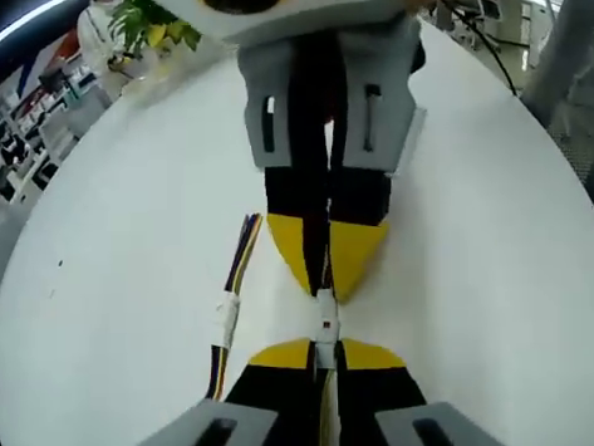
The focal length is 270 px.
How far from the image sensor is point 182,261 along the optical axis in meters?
0.190

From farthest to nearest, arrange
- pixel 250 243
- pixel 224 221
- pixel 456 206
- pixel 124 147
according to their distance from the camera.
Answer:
pixel 124 147 > pixel 224 221 > pixel 250 243 > pixel 456 206

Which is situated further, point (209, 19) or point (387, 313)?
point (387, 313)

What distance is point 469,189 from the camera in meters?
0.151

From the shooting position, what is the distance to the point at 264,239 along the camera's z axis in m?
0.179

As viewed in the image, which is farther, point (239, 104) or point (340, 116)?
point (239, 104)

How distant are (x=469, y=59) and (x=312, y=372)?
41.5 centimetres

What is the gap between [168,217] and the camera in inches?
9.01

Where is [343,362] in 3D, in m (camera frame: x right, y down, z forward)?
(0.016, 0.052, 0.087)

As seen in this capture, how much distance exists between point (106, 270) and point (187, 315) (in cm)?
13.8

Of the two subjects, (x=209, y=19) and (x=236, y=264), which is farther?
(x=236, y=264)

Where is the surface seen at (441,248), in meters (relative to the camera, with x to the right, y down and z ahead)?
(0.082, 0.015, 0.135)

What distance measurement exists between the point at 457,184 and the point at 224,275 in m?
0.171

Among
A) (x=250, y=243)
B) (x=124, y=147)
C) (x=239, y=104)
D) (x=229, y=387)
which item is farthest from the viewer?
(x=124, y=147)

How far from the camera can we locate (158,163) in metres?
0.305

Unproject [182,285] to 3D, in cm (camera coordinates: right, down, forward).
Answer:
(-8.4, 4.5, 17.7)

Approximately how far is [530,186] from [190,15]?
0.222 meters

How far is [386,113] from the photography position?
0.285 ft

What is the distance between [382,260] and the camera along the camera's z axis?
0.144m

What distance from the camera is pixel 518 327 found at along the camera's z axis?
0.093 meters

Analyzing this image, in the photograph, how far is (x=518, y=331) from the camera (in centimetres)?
9.2

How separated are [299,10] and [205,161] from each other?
0.730 ft

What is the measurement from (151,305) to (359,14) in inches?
8.50
